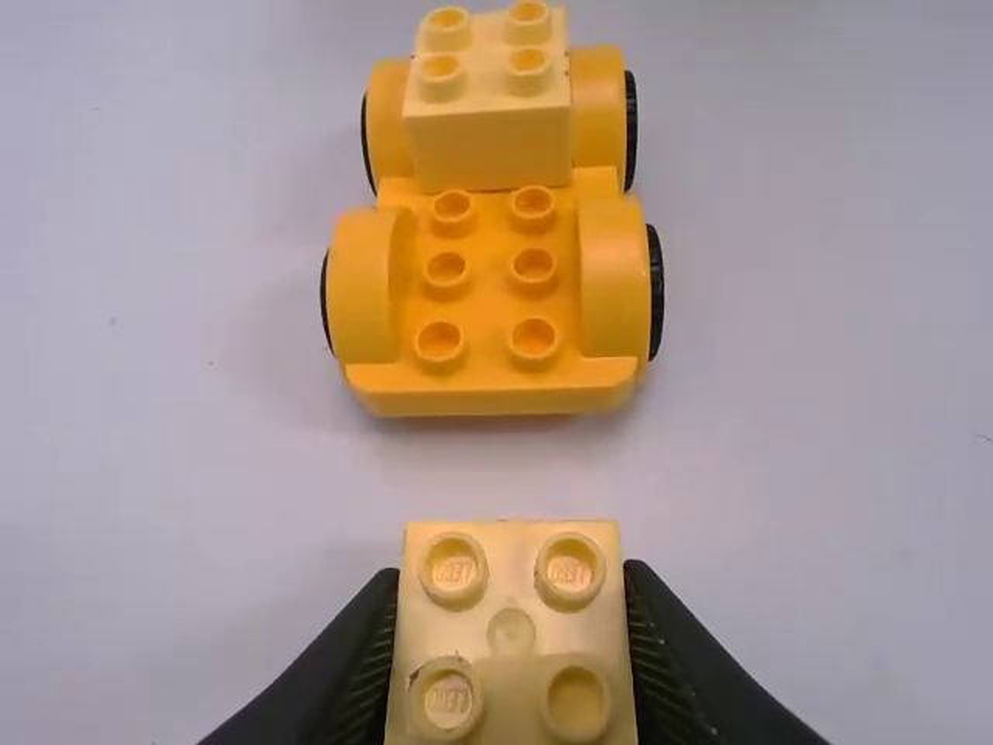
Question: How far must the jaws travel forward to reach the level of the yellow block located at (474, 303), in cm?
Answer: 3.5

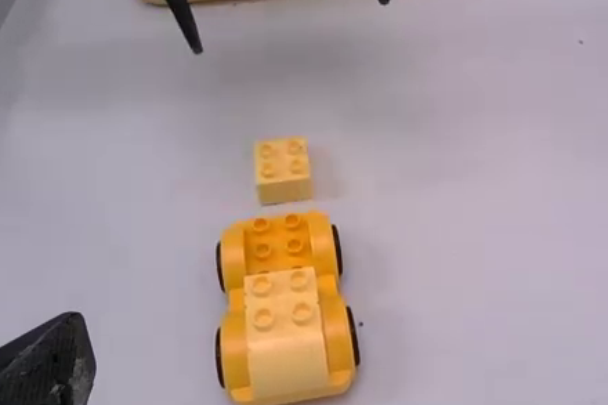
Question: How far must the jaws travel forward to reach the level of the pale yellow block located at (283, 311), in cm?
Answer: 10.4

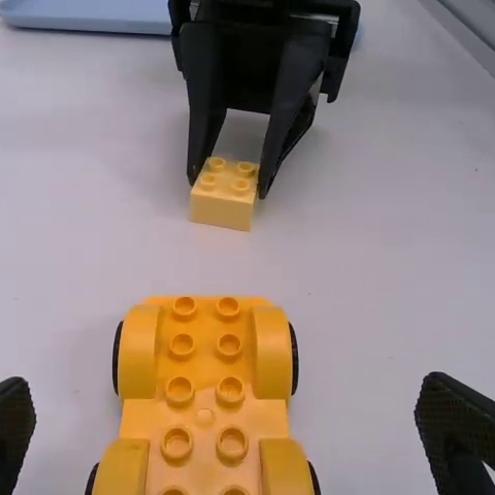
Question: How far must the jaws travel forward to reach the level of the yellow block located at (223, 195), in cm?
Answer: 12.3

